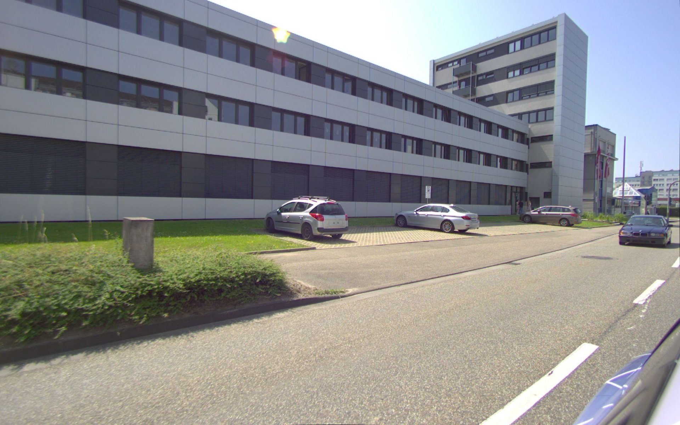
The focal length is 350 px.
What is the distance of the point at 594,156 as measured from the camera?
173 ft

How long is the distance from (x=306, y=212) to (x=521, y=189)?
38831 millimetres

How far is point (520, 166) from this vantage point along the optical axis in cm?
4358

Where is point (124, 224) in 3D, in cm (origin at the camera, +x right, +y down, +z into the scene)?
(-902, 65, 1506)

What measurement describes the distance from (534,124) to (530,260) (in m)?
41.9

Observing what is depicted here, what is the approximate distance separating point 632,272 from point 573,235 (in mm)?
12770

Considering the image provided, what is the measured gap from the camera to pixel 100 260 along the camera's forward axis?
187 inches

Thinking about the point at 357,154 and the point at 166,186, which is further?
the point at 357,154

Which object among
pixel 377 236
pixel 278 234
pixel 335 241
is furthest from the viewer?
pixel 377 236

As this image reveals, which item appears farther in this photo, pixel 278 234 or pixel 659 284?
pixel 278 234

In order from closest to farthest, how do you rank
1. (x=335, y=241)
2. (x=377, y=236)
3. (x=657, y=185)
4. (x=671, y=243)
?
(x=335, y=241) → (x=377, y=236) → (x=671, y=243) → (x=657, y=185)

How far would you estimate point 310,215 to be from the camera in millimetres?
13022

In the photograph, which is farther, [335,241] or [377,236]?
[377,236]

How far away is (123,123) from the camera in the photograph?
16010 millimetres

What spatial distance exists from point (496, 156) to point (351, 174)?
69.5 ft

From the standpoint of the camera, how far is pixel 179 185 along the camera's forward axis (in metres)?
17.9

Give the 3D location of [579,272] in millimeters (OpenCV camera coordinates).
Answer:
(5909, 1486, 8497)

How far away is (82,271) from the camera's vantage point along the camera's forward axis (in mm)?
4193

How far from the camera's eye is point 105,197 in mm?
15636

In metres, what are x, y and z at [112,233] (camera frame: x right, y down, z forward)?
(-7.40, 0.79, 11.68)

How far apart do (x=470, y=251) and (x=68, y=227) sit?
565 inches

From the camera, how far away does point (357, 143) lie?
25310mm

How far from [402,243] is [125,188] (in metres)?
12.9
